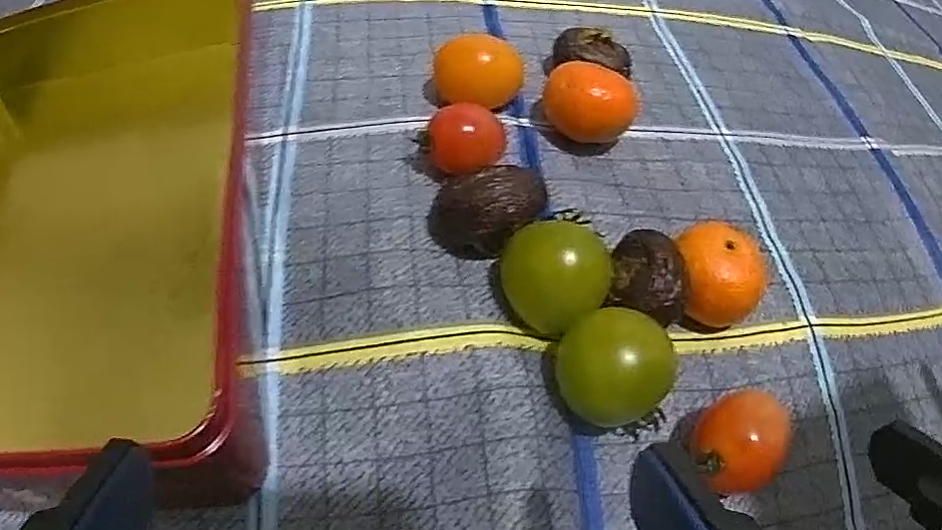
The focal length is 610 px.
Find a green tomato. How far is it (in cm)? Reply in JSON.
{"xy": [551, 265], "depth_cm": 18.2}
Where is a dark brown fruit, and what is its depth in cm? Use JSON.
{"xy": [479, 211], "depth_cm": 20.2}
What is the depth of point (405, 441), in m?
0.181
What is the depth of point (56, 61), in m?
0.278
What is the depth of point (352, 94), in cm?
27.7
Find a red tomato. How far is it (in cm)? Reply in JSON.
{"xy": [463, 134], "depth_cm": 22.5}
